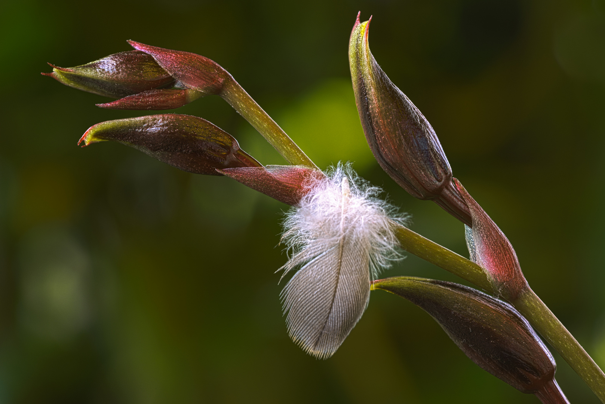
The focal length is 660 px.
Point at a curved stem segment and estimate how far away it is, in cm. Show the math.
Position in the image: (441, 257)
Endpoints: (392, 229), (493, 291)
Span in the image = √((493 − 392)² + (291 − 229)²) = 119 px
True span ≈ 1.3 cm
Distance from the camera = focal length × true span ÷ span in the image = 660 × 1.3 ÷ 119 = 7.2 cm
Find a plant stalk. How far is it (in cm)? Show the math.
Position in the image: (264, 124)
Endpoints: (224, 83), (318, 168)
Span in the image = √((318 − 224)² + (168 − 83)²) = 127 px
True span ≈ 1.4 cm
Distance from the camera = focal length × true span ÷ span in the image = 660 × 1.4 ÷ 127 = 7.3 cm
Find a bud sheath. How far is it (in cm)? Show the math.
Position in the image: (400, 131)
Endpoints: (351, 33), (467, 224)
Span in the image = √((467 − 351)² + (224 − 33)²) = 223 px
True span ≈ 2.3 cm
Distance from the camera = focal length × true span ÷ span in the image = 660 × 2.3 ÷ 223 = 6.8 cm
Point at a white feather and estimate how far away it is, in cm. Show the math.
Position in the image: (334, 259)
Endpoints: (312, 353), (354, 173)
Span in the image = √((354 − 312)² + (353 − 173)²) = 185 px
True span ≈ 2.0 cm
Distance from the camera = focal length × true span ÷ span in the image = 660 × 2.0 ÷ 185 = 7.1 cm
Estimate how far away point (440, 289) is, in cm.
7.1
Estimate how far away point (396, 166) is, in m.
0.069
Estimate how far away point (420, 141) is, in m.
0.069
